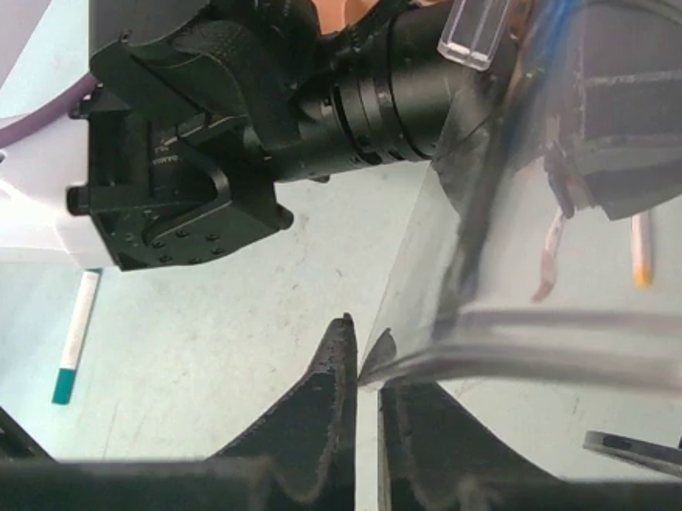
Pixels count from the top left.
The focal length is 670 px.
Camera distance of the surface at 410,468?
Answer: 2.8 inches
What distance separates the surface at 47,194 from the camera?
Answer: 11.1 inches
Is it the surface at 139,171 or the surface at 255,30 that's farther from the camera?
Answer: the surface at 139,171
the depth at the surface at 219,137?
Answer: 10.7 inches
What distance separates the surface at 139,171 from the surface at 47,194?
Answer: 1.5 inches
